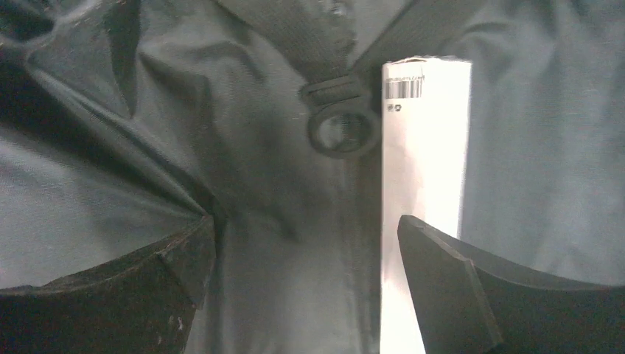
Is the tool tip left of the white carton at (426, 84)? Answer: yes
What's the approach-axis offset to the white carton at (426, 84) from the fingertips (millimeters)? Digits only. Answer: 36
